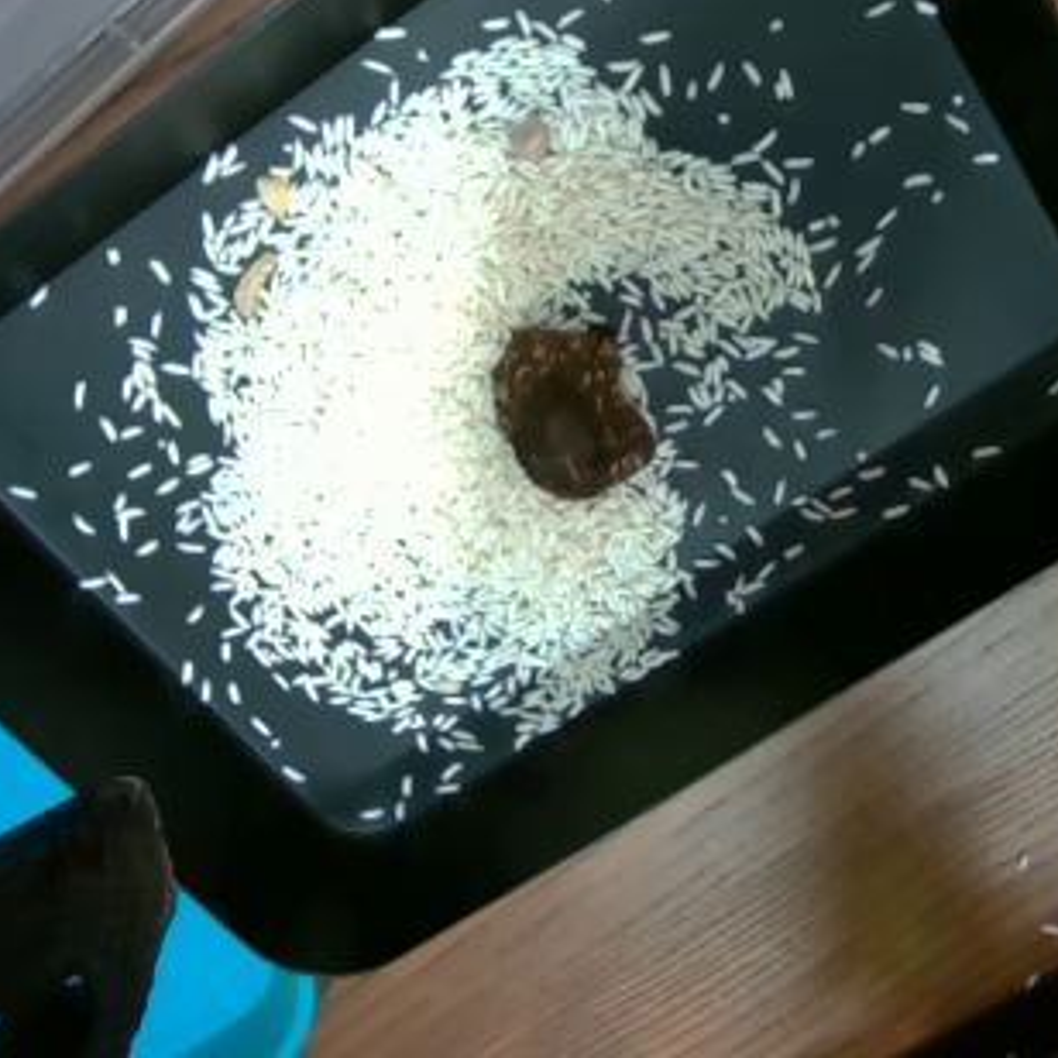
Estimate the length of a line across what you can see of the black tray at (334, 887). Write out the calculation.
Physical span ≈ 19.5 cm
Opposite edges: (274, 16), (725, 759)
Span in pixels = √((725 − 274)² + (759 − 16)²) = 869 px
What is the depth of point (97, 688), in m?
0.28
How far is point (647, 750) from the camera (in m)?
0.29
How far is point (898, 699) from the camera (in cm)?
31.6
